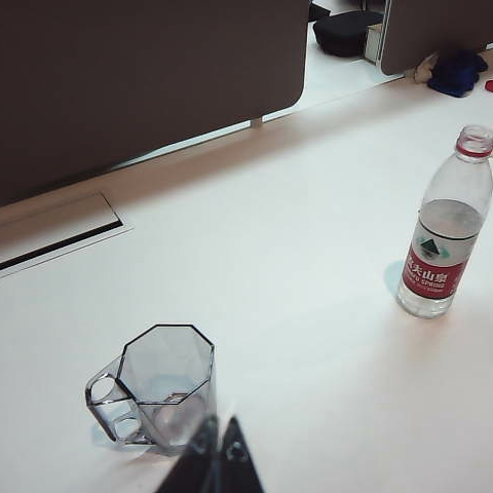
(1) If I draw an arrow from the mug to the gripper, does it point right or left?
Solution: Right
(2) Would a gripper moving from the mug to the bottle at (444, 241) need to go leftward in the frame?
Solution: No
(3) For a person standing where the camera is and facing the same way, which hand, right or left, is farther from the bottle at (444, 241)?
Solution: Left
